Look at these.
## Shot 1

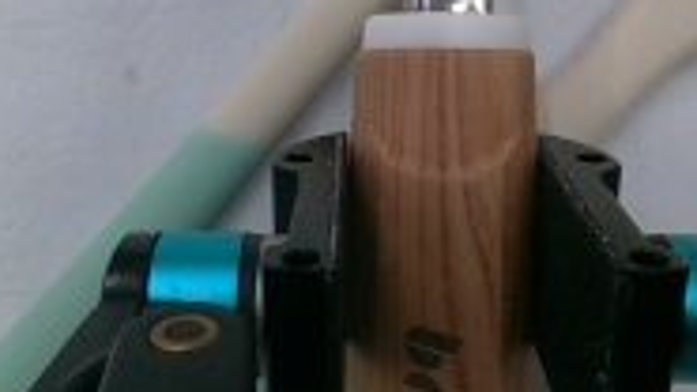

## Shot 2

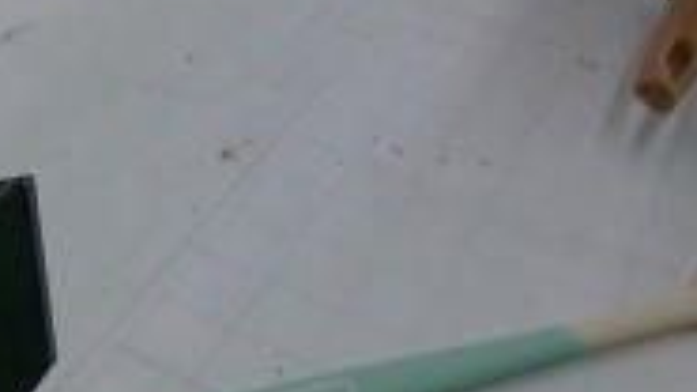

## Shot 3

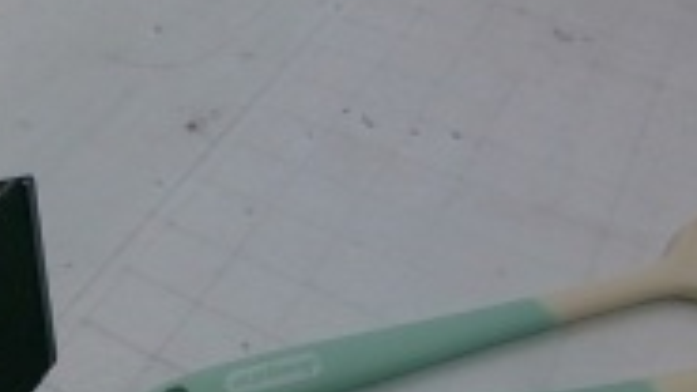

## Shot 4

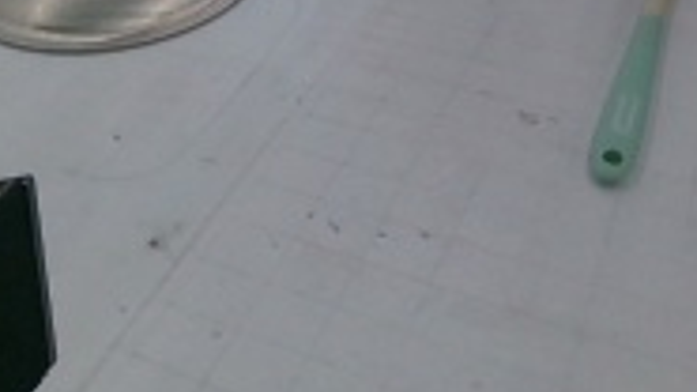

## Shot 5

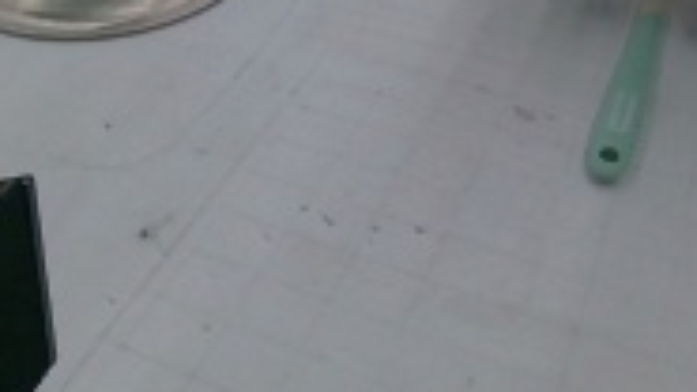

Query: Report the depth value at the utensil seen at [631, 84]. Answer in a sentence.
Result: The camera is separated from the utensil seen at [631, 84] by 322 mm.
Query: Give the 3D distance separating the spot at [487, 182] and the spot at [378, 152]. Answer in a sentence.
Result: The straight-line distance between the spot at [487, 182] and the spot at [378, 152] is 41 mm.
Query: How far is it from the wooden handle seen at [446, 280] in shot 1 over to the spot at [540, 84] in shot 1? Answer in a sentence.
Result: The wooden handle seen at [446, 280] in shot 1 and the spot at [540, 84] in shot 1 are 43 mm apart.
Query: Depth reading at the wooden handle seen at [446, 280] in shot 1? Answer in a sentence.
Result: Looking through the camera, the wooden handle seen at [446, 280] in shot 1 is about 83 mm away.
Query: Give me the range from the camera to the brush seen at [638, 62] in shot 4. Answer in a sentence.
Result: As far as I can tell, the brush seen at [638, 62] in shot 4 is 333 mm from the camera.
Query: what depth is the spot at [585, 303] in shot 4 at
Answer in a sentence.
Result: The spot at [585, 303] in shot 4 is at a depth of 251 mm.
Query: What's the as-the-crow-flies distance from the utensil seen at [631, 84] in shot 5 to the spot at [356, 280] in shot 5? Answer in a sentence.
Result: The utensil seen at [631, 84] in shot 5 and the spot at [356, 280] in shot 5 are 147 mm apart.
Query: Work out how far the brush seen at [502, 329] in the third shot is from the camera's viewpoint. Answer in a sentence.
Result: The brush seen at [502, 329] in the third shot sits 221 mm from the camera.
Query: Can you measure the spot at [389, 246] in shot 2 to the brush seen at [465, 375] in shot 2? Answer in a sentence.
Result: The straight-line distance between the spot at [389, 246] in shot 2 and the brush seen at [465, 375] in shot 2 is 50 mm.
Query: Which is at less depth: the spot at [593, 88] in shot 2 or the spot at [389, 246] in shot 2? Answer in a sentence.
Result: Of the spot at [593, 88] in shot 2 and the spot at [389, 246] in shot 2, the shallower in depth is the spot at [389, 246] in shot 2.
